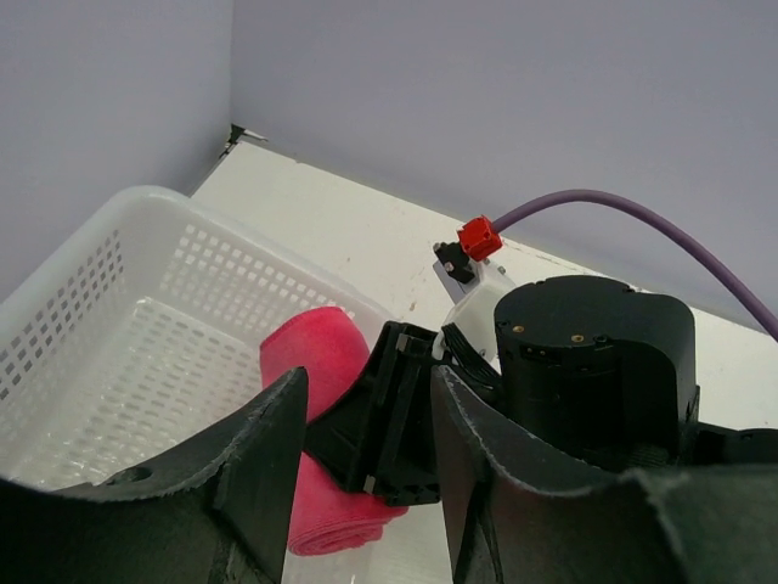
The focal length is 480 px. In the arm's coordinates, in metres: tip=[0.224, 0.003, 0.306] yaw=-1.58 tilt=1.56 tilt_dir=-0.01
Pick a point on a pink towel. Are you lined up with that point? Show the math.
Pink towel: at (333, 520)
Going straight down, the gripper lands at: (304, 521)
Offset right in the image ≈ 0.016 m
Offset up in the image ≈ 0.000 m
Image right, in the arm's axes = (cos(yaw), sin(yaw)) = (cos(-1.58), sin(-1.58)) = (-0.009, -1.000)
Image up, in the arm's axes = (-sin(yaw), cos(yaw)) = (1.000, -0.009)
Move = offset right * image right + offset up * image up = 0.016 * (-0.009, -1.000) + 0.000 * (1.000, -0.009) = (0.000, -0.016) m
New position = tip + move = (0.224, 0.003) + (0.000, -0.016) = (0.224, -0.013) m
Distance to move = sqrt(0.000^2 + (-0.016)^2) = 0.016 m
Lined up (within 0.02 m)? 0.016 < 0.02, so yes
